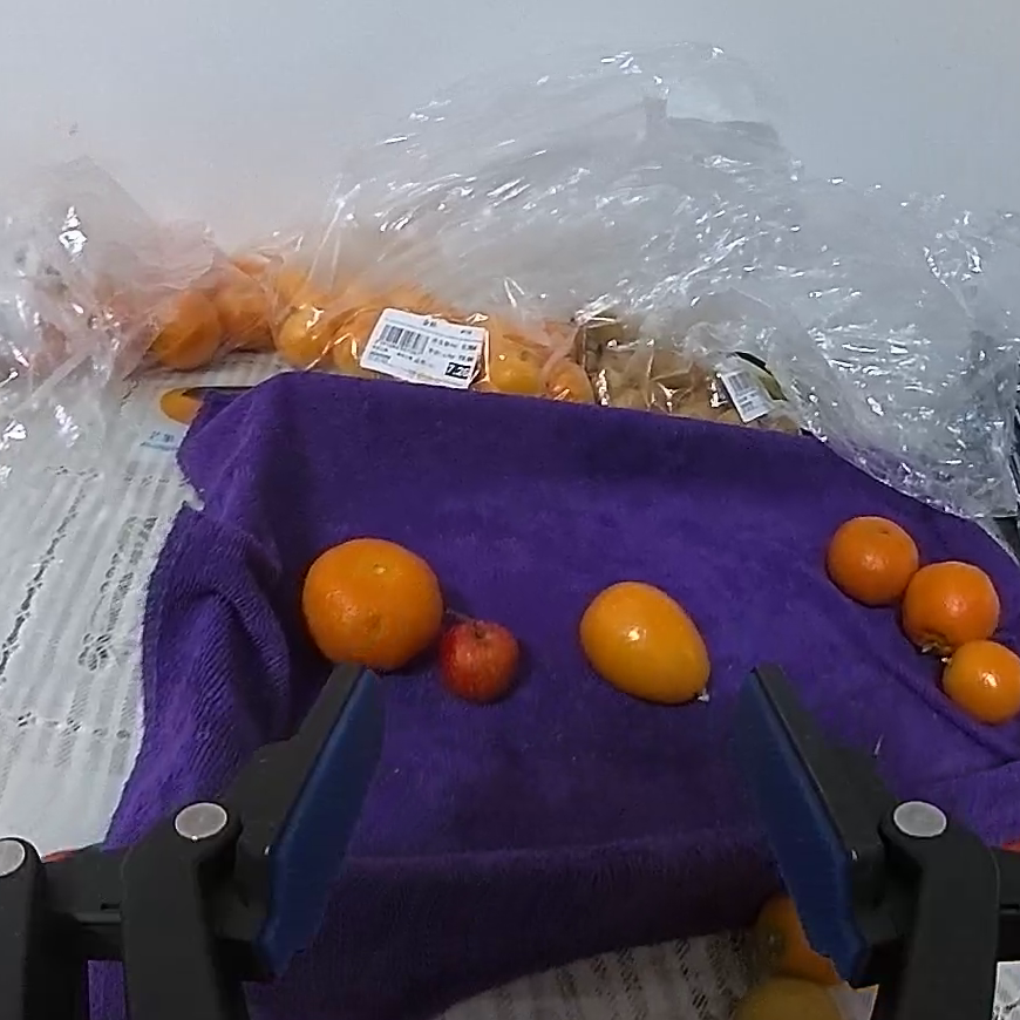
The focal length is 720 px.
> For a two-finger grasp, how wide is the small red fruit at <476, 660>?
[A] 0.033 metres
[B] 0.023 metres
[B]
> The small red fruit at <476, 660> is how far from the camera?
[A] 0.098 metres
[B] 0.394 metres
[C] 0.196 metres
[C]
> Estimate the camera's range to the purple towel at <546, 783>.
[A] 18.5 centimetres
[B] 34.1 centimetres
[A]
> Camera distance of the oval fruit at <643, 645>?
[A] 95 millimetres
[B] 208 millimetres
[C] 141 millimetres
[B]
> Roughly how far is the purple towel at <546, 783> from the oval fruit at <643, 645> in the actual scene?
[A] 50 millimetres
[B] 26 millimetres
[A]
